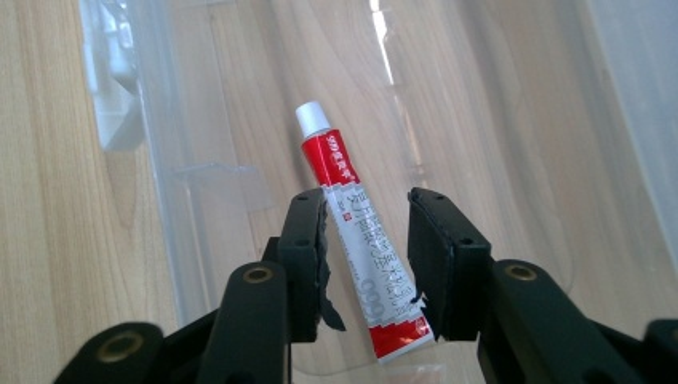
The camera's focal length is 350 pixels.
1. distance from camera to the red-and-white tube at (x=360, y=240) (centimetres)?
Approximately 16.0 cm.
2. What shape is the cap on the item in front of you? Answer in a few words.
Roughly cylindrical, slightly tapered
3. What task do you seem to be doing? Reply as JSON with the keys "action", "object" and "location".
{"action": "picking up or putting down", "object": "red and white tube", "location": "clear plastic container"}
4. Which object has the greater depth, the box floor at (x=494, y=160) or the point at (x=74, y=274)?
Looks like the box floor at (x=494, y=160).
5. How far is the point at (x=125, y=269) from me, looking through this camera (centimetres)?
Its depth is about 17.3 cm.
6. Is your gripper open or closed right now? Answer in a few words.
Open, with a gap between the jaws
